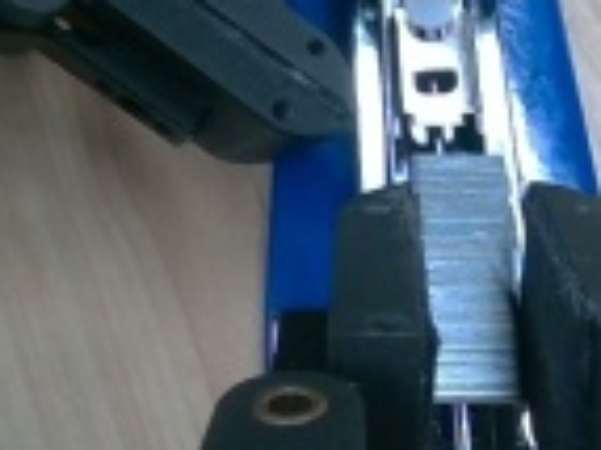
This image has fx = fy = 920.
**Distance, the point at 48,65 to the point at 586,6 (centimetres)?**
Approx. 10.3 cm.

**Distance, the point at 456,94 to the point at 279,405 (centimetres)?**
Approx. 7.2 cm.

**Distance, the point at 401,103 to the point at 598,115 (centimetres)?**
Approx. 4.9 cm.

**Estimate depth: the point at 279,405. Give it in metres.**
Approx. 0.074 m.

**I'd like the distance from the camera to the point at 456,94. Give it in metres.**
Approx. 0.133 m.

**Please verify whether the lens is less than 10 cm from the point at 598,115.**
No.

